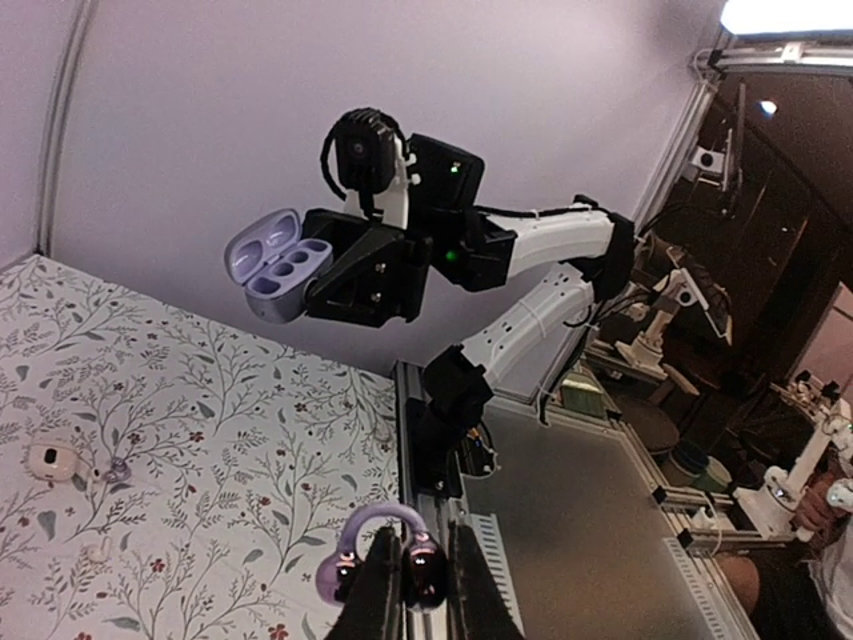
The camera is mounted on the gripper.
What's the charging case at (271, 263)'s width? Best guess: 4.8 cm.
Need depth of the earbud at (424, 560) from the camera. I'd say 8.4 cm.
